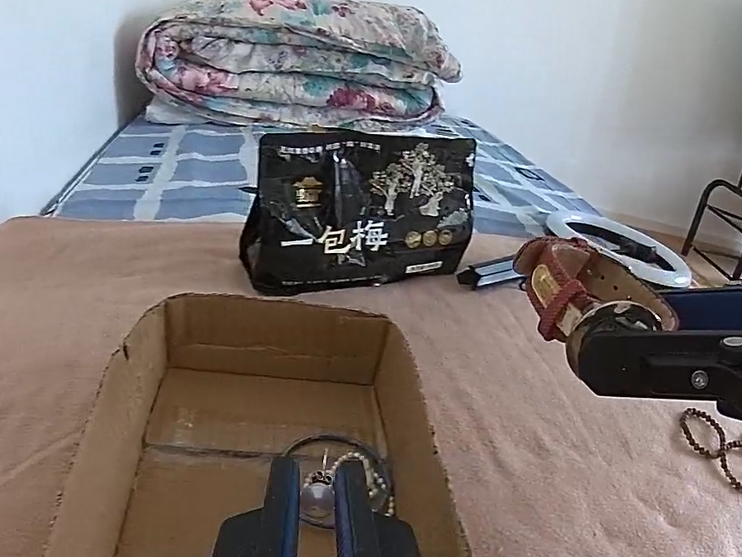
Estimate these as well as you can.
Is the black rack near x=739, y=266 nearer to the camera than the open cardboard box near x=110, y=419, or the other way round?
Between the open cardboard box near x=110, y=419 and the black rack near x=739, y=266, the one closer to the camera is the open cardboard box.
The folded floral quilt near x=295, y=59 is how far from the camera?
In camera coordinates, the folded floral quilt near x=295, y=59 has a depth of 103.4 centimetres.
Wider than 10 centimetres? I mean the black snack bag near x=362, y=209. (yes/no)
yes
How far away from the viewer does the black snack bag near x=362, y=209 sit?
The black snack bag near x=362, y=209 appears at a camera distance of 47.9 centimetres.
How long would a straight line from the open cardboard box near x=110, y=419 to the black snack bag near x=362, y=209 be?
The segment joining the open cardboard box near x=110, y=419 and the black snack bag near x=362, y=209 has a length of 31.2 centimetres.
